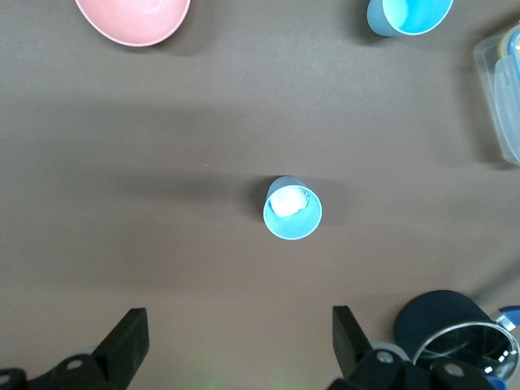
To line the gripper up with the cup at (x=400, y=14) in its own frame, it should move 19 cm right and 27 cm up.
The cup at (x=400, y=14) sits 40 cm from the camera.
